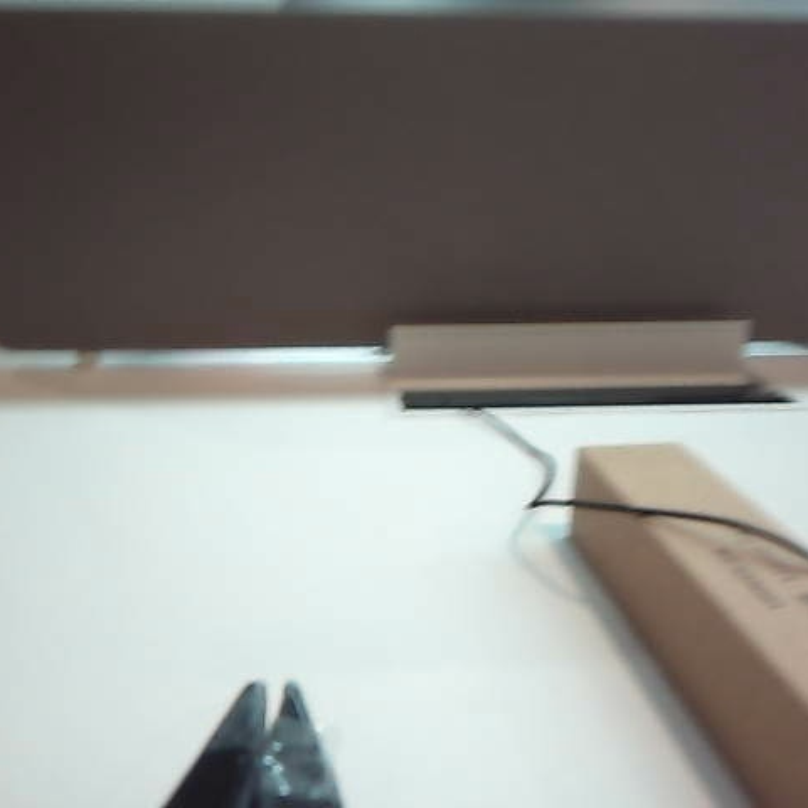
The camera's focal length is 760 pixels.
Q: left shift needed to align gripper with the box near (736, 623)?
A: no
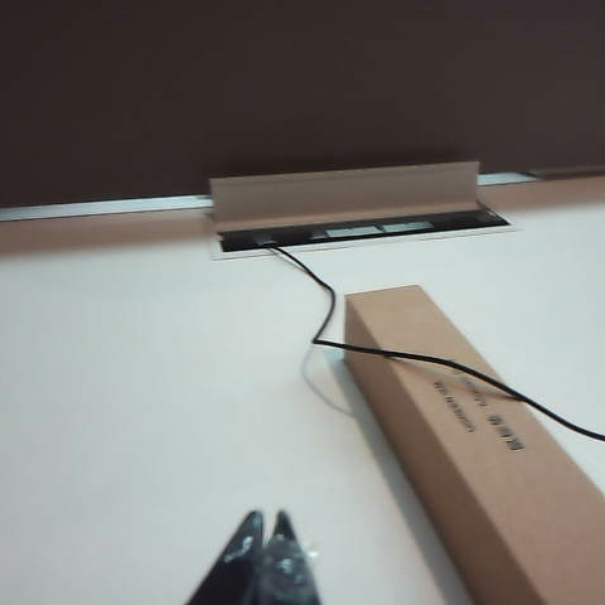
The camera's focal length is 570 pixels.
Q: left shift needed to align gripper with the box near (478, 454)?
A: no
